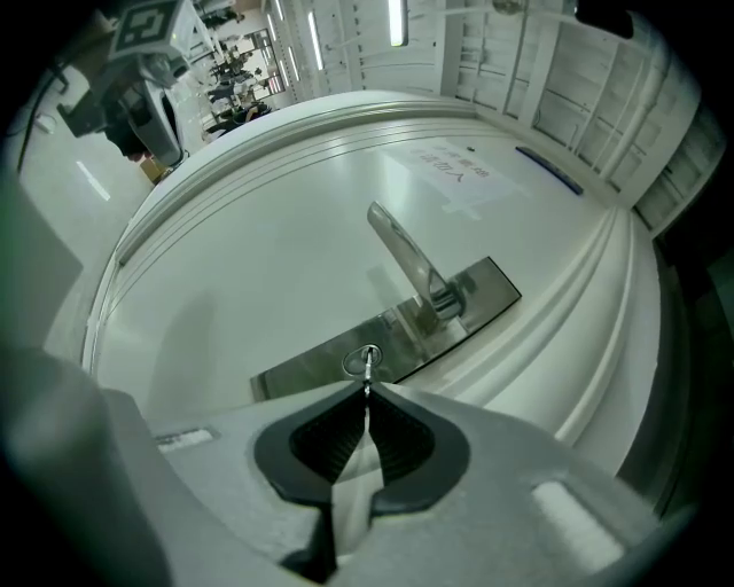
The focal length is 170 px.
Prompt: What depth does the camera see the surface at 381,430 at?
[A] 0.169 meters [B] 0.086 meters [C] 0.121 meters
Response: B

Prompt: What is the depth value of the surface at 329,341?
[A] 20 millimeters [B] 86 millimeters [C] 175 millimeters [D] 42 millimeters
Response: C

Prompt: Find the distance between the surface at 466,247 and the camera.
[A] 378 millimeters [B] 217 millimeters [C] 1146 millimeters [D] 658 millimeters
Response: B

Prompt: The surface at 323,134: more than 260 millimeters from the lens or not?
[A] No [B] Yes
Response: B

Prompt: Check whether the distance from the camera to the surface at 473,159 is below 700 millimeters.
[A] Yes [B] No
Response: A

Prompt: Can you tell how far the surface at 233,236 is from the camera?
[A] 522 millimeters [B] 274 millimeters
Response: B

